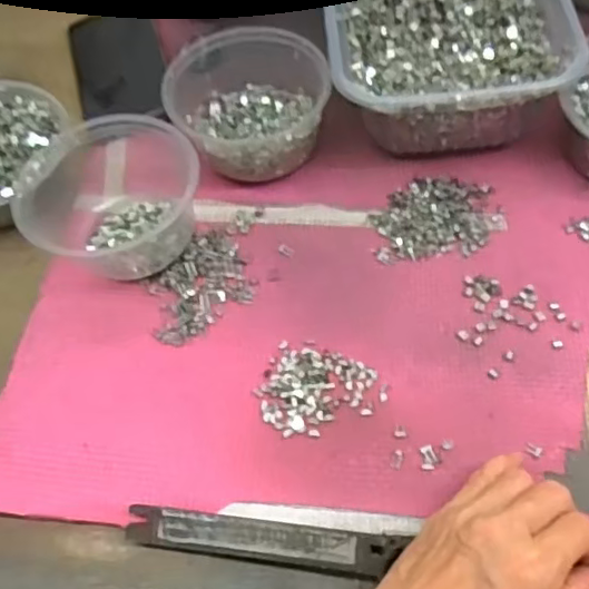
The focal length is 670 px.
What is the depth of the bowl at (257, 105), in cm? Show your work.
Endpoints: (161, 94), (331, 94)
Actual size ≈ 12.4 cm
Size in the image = 331 - 161 = 170 px
Depth = focal length × actual size / size in the image = 670 × 12.4 / 170 = 48.9 cm
